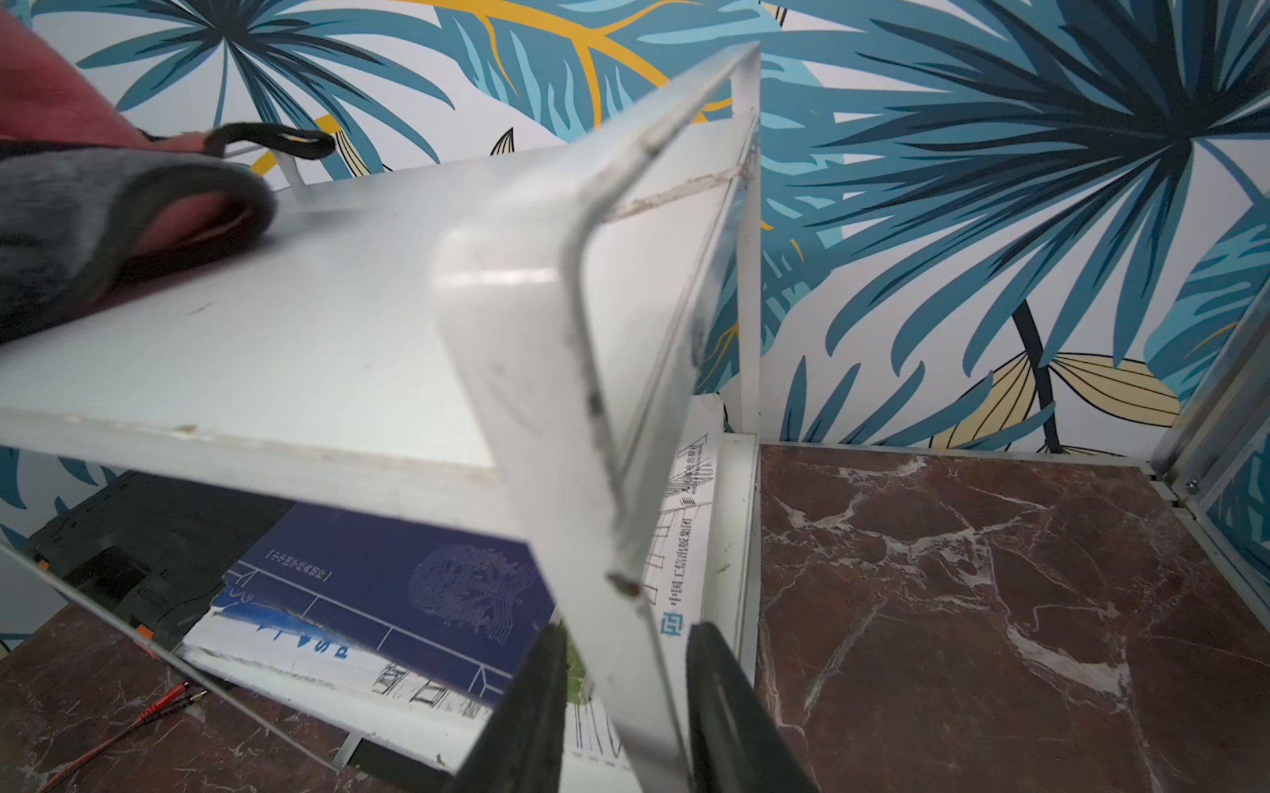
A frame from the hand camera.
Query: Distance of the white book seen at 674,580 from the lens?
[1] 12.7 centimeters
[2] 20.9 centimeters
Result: 2
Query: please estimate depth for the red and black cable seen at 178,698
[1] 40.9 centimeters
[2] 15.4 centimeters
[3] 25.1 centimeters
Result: 1
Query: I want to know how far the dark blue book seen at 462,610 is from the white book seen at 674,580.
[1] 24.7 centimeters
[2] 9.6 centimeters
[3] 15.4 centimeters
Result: 2
